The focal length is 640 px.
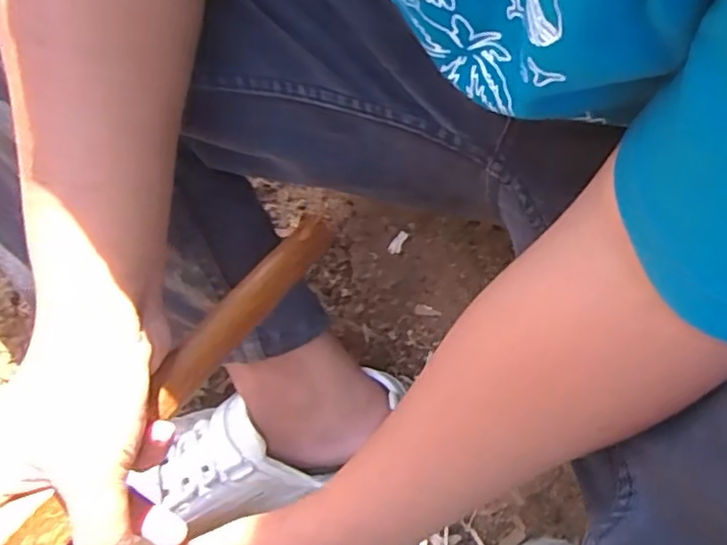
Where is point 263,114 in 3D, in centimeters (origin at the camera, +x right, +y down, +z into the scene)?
(-5.3, -9.1, 38.0)

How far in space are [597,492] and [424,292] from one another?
1.025 feet

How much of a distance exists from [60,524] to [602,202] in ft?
0.919

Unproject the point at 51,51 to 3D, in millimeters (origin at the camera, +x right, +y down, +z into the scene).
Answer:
(-123, -90, 282)

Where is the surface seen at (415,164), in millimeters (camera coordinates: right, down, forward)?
(35, -66, 388)

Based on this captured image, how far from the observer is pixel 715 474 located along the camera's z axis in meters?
0.193

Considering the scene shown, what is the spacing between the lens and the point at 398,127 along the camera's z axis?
0.368 metres

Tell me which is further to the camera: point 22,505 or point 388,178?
point 388,178

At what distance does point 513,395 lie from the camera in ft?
0.798

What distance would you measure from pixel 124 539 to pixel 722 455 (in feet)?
0.852

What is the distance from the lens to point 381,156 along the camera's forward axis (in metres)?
0.391

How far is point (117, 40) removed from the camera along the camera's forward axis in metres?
0.296

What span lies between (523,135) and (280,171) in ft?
0.502

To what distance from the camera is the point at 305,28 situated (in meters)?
0.359

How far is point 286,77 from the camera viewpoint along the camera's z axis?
0.365 metres

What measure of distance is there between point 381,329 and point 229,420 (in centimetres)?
17.2

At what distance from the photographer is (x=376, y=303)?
1.993 feet

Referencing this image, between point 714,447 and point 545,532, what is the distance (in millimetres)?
379

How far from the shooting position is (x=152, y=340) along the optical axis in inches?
12.90
